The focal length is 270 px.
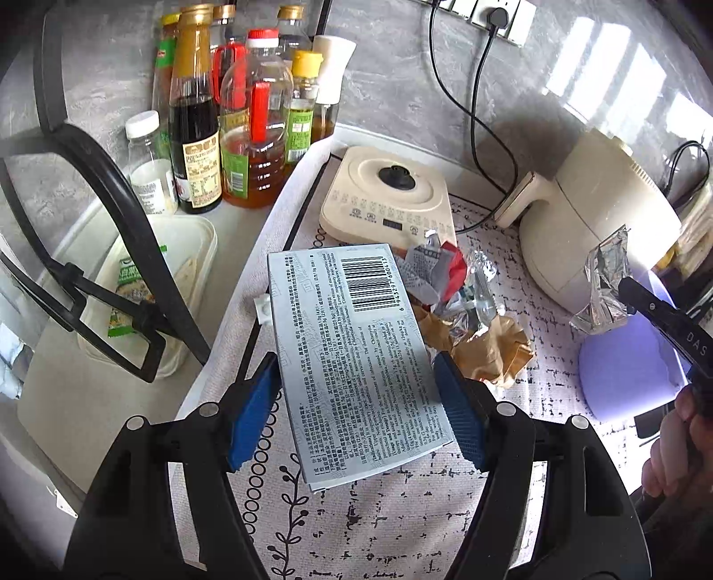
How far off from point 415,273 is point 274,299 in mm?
142

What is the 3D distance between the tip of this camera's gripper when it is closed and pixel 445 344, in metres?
0.113

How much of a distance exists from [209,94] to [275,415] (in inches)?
12.17

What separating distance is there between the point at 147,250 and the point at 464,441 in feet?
0.444

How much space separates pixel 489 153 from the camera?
1.325ft

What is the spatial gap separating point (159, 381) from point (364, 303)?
192mm

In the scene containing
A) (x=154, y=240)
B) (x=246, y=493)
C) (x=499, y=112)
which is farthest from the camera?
(x=499, y=112)

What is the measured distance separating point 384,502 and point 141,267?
227 millimetres

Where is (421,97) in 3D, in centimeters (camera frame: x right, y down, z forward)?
(10.5, -30.0, 35.4)

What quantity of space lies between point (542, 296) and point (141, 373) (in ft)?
1.637

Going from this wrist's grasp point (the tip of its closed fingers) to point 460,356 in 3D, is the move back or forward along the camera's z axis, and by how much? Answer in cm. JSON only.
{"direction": "forward", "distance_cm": 7.2}

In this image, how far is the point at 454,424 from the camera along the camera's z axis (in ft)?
0.295

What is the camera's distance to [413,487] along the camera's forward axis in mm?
181

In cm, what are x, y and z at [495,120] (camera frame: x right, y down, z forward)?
(23.3, -27.7, 35.4)

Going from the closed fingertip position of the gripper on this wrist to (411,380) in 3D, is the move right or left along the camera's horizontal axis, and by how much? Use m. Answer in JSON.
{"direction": "right", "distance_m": 0.024}

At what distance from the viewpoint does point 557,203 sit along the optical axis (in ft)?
1.030

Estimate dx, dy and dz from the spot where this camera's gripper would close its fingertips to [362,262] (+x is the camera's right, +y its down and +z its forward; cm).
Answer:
(0.3, -4.7, 0.5)

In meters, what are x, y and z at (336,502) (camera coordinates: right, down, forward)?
(-0.015, 0.167, 0.164)

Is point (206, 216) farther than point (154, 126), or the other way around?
point (206, 216)

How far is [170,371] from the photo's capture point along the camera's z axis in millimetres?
170

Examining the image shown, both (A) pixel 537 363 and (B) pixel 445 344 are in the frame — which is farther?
(A) pixel 537 363

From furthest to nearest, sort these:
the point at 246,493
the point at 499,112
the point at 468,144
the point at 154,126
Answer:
the point at 468,144, the point at 499,112, the point at 154,126, the point at 246,493

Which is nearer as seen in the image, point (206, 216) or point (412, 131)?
point (206, 216)

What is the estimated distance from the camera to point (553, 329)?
325 mm

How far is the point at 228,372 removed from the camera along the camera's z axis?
20.4cm

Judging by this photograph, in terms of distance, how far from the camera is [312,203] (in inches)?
13.73

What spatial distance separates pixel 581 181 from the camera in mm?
263
